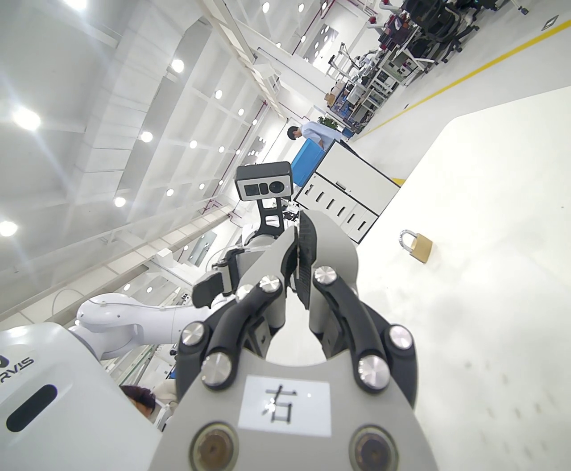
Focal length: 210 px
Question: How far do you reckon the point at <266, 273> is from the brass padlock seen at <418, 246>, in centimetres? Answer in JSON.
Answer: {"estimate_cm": 37.2}

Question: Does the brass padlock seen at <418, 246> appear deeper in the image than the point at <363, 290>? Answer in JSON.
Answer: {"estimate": false}

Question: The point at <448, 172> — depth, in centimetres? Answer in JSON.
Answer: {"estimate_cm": 45.3}

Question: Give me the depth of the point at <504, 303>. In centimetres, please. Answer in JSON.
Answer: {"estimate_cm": 22.3}

